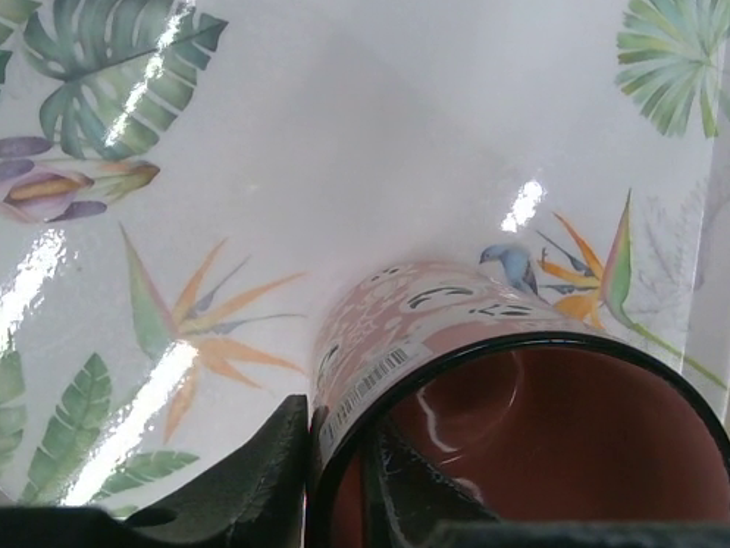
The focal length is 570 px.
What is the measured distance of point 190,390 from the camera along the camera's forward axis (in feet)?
0.69

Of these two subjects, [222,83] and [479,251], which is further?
[479,251]

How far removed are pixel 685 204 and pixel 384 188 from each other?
13.1cm

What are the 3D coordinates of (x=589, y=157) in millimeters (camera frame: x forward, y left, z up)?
(230, -90, 46)

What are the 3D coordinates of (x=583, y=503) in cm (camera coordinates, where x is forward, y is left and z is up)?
(14.9, -5.9, -6.2)

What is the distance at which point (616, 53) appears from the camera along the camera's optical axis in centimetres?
22.8

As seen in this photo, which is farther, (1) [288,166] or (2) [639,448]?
(1) [288,166]

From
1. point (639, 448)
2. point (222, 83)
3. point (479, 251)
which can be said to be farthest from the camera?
point (479, 251)

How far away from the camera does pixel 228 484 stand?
0.09m

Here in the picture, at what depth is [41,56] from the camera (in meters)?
0.19

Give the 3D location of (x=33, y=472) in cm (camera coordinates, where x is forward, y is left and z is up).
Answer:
(20.4, 12.2, -7.3)

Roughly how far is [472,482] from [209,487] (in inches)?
4.60

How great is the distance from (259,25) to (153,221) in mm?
77

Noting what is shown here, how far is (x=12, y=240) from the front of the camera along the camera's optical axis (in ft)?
0.64

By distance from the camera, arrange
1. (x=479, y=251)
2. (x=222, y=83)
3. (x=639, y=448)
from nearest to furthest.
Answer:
(x=639, y=448), (x=222, y=83), (x=479, y=251)

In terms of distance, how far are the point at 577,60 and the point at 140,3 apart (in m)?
0.16

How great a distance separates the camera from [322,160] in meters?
0.21

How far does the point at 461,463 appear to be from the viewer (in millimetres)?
188

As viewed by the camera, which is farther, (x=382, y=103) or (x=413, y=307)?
(x=382, y=103)

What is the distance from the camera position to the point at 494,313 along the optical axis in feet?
0.40

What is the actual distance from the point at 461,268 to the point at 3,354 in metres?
0.17

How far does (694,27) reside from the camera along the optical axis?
235mm

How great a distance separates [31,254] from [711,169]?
0.881 feet
